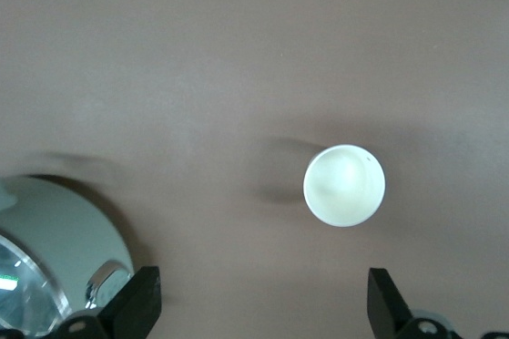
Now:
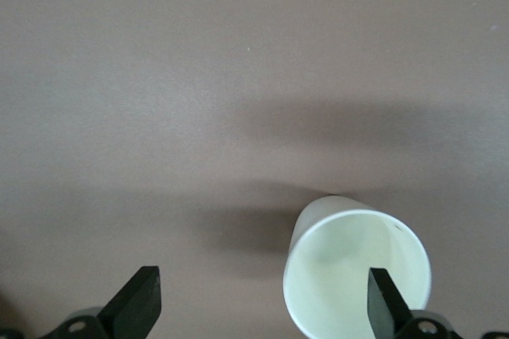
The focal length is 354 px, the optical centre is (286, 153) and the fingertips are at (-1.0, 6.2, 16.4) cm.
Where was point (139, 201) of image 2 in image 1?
[207, 149]
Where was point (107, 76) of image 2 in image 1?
[192, 68]
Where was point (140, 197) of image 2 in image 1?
[208, 146]
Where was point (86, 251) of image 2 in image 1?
[172, 181]
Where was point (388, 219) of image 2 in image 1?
[363, 152]
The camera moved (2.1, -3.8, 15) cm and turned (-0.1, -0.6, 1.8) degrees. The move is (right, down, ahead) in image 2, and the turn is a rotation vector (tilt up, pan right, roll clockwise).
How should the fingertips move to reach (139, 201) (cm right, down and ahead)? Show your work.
In image 1: (207, 149)
Lens distortion: small
Corrected for the turn = (207, 149) rotated by (0.1, 0.6, -1.8) degrees = (211, 151)
Shift in x = 211 − 139 = 72 px
Pixels from centre = 211 − 286 = -75 px
Depth = (focal length × move right − pixels from centre × move ahead) ÷ shift = (354 × 2.1 − (-75) × 15) ÷ 72 = (743.4 − (-1125)) ÷ 72 = 1868.4 ÷ 72 = 26.0 cm
Right of the camera = (x − centre x) × depth ÷ focal length = (139 − 286) × 26.0 ÷ 354 = -10.8 cm
Down from the camera = (y − centre y) × depth ÷ focal length = (201 − 153) × 26.0 ÷ 354 = 3.5 cm
Offset = (right, down, depth) − fingertips = (-10.8, 3.5, 26.0) − (-1.0, 6.2, 16.4) = (-9.8, -2.7, 9.6) cm
Is that point where the fingertips would close? no
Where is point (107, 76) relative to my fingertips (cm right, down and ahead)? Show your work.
In image 1: (192, 68)
Lens distortion: small
Corrected for the turn = (192, 68) rotated by (0.1, 0.6, -1.8) degrees = (193, 71)
Shift in x = 193 − 107 = 86 px
Pixels from centre = 193 − 286 = -93 px
Depth = (focal length × move right − pixels from centre × move ahead) ÷ shift = (354 × 2.1 − (-93) × 15) ÷ 86 = (743.4 − (-1395)) ÷ 86 = 2138.4 ÷ 86 = 24.9 cm
Right of the camera = (x − centre x) × depth ÷ focal length = (107 − 286) × 24.9 ÷ 354 = -12.6 cm
Down from the camera = (y − centre y) × depth ÷ focal length = (76 − 153) × 24.9 ÷ 354 = -5.4 cm
Offset = (right, down, depth) − fingertips = (-12.6, -5.4, 24.9) − (-1.0, 6.2, 16.4) = (-11.6, -11.6, 8.5) cm
Is that point where the fingertips would close? no
